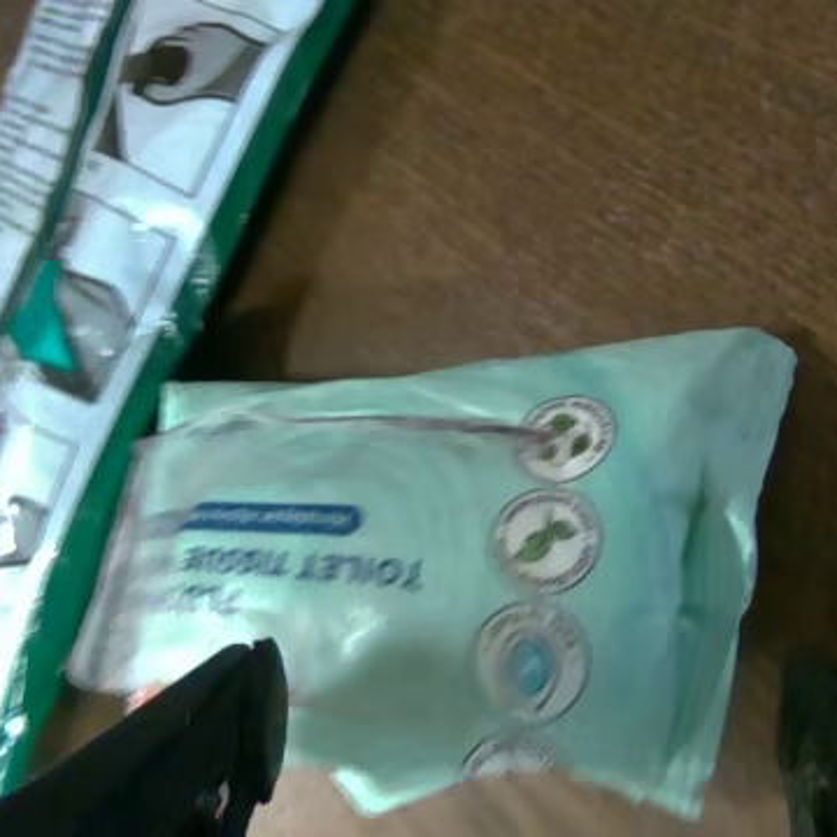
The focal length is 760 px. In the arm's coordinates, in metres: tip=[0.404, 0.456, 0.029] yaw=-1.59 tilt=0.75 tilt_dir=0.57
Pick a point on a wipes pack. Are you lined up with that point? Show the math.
Wipes pack: at (475, 524)
Going straight down, the gripper lands at: (510, 692)
Gap right in the picture ≈ -0.005 m
Gap up in the picture ≈ 0.021 m
Picture right, in the arm's axes = (cos(yaw), sin(yaw)) = (cos(-1.59), sin(-1.59)) = (-0.019, -1.000)
Picture up, in the arm's axes = (-sin(yaw), cos(yaw)) = (1.000, -0.019)
Move = gap right × picture right + gap up × picture up = -0.005 × (-0.019, -1.000) + 0.021 × (1.000, -0.019) = (0.021, 0.005) m
New position = tip + move = (0.404, 0.456) + (0.021, 0.005) = (0.425, 0.461) m
Length of the move = √(0.021² + 0.005²) = 0.022 m
Lined up (within 0.02 m)? 0.022 ≥ 0.02, so no
